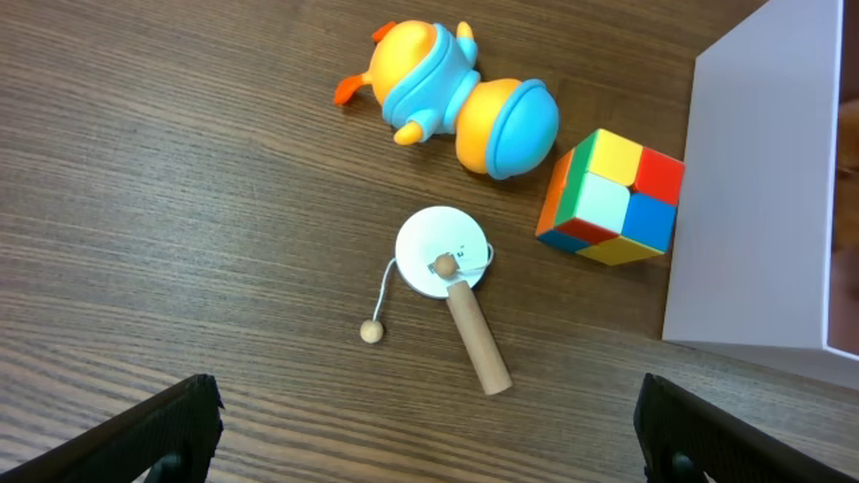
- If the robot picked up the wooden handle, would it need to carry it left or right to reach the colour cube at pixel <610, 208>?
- Right
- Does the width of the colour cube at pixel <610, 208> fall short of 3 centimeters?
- No
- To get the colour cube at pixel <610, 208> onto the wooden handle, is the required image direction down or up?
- Down
